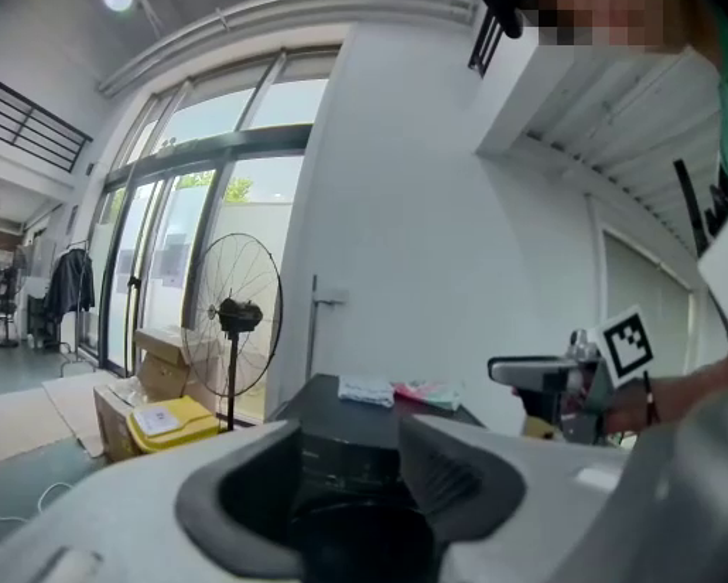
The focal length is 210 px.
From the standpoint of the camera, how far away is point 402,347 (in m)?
1.149

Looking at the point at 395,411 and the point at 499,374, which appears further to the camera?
the point at 395,411

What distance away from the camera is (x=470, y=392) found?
1120 millimetres

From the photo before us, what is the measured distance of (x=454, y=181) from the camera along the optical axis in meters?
1.264

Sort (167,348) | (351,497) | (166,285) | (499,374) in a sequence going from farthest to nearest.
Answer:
(166,285), (167,348), (351,497), (499,374)

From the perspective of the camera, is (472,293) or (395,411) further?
(472,293)

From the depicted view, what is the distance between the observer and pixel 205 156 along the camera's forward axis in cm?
157.3

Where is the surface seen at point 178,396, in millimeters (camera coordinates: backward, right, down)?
(-879, -1070, 593)

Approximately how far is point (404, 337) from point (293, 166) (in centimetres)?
161.2

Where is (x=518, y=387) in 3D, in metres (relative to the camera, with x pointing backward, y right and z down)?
(-0.200, 0.175, 0.102)

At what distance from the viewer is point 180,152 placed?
1.543 meters

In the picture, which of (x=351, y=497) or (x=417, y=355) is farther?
(x=417, y=355)

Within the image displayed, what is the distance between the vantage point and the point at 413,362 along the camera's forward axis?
1.139 m

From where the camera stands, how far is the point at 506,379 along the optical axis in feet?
0.675

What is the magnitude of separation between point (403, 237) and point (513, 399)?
1.223m

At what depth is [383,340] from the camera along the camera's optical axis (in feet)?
3.784

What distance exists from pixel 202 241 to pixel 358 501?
77.52 inches

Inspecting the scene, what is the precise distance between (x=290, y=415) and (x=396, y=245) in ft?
3.319

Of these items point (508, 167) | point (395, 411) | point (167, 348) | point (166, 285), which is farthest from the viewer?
point (166, 285)

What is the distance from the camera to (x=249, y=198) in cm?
159.3

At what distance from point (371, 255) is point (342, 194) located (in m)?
0.421

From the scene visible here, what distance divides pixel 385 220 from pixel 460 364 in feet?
3.068

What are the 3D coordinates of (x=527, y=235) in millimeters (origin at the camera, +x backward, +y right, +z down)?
(-1232, 1076, -385)
